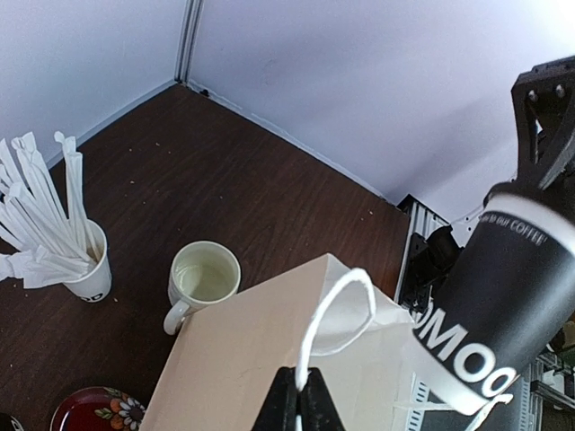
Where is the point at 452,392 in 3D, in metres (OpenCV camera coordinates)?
(0.075, 0.080, 0.116)

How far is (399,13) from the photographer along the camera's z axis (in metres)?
0.47

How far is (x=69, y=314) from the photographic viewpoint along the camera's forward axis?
340 millimetres

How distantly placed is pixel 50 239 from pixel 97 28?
1.335ft

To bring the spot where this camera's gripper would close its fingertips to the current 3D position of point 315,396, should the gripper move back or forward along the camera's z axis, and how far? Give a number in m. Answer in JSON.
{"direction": "back", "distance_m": 0.020}

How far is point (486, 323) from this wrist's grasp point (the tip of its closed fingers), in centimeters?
8.8

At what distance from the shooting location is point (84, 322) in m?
0.34

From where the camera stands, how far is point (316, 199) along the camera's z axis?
2.087 ft

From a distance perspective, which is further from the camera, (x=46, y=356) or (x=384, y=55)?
(x=384, y=55)

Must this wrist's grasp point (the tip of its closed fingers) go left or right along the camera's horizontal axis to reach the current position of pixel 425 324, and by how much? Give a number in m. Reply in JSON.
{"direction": "right", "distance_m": 0.066}

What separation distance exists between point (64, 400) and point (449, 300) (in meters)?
0.44

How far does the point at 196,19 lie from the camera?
0.61 metres

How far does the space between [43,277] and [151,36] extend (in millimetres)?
594

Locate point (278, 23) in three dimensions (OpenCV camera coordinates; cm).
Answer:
(-3.7, -44.7, 57.3)

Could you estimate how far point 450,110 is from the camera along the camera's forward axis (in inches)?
22.37

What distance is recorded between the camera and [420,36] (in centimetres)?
48.8

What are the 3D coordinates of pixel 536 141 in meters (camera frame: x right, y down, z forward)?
(0.141, -0.049, 0.134)

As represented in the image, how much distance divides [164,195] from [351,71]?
465 mm

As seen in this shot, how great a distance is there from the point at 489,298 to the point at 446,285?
0.03 meters

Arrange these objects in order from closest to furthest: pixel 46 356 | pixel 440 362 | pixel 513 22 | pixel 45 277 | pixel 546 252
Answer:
pixel 546 252
pixel 440 362
pixel 45 277
pixel 46 356
pixel 513 22

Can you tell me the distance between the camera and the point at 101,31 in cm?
40.7

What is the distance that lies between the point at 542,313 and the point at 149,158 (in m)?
0.62

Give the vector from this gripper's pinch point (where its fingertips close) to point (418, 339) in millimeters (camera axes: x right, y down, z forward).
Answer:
(62, 6, 47)

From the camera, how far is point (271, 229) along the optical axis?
0.55 meters

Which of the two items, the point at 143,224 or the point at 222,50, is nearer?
the point at 143,224

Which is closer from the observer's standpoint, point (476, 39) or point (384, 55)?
point (476, 39)

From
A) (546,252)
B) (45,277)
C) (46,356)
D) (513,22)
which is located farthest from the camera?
(513,22)
